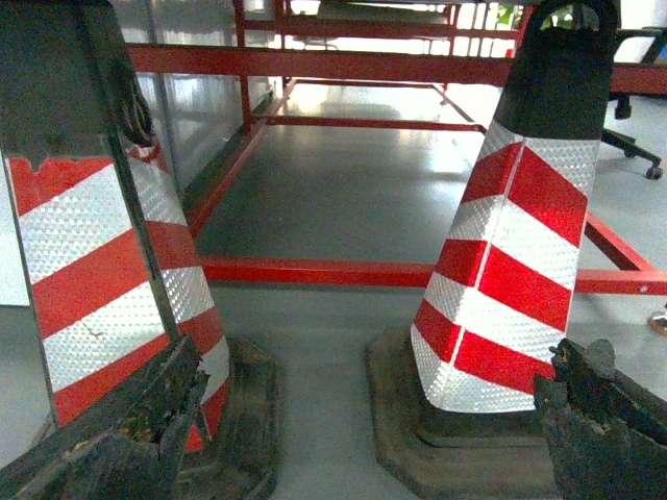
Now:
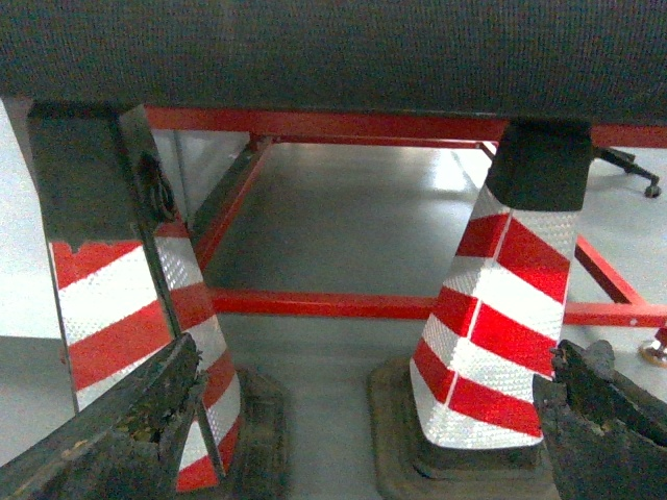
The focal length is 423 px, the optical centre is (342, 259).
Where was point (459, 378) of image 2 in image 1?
[465, 333]
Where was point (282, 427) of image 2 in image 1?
[275, 395]
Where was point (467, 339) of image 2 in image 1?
[475, 288]
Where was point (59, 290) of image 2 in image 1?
[20, 216]
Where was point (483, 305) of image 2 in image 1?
[492, 249]
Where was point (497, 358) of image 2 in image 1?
[507, 310]
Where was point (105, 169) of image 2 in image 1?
[68, 68]
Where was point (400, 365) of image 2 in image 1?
[400, 334]
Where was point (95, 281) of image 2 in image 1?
[60, 206]
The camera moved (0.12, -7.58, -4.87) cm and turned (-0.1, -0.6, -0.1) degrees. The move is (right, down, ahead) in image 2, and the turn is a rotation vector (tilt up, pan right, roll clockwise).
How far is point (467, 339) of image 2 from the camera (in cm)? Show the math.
In image 1: (475, 288)
Lens distortion: small
With the camera's turn undone = (475, 288) rotated by (0.1, 0.6, 0.1) degrees = (480, 288)
Shift in y = 288 − 339 = -51 px
Pixels from centre = 288 − 259 = 29 px
Depth = (focal length × move down − pixels from centre × move ahead) / shift = (423 × (-7.58) − 29 × (-4.87)) / (-51) = (-3206.34 − (-141.23)) / (-51) = -3065.11 / (-51) = 60.1 cm
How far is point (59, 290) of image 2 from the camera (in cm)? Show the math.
In image 1: (20, 216)
Lens distortion: small
With the camera's turn undone = (20, 216) rotated by (0.1, 0.6, 0.1) degrees = (27, 215)
Shift in y = 215 − 290 = -75 px
Pixels from centre = 215 − 259 = -44 px
Depth = (focal length × move down − pixels from centre × move ahead) / shift = (423 × (-7.58) − (-44) × (-4.87)) / (-75) = (-3206.34 − 214.28) / (-75) = -3420.62 / (-75) = 45.6 cm
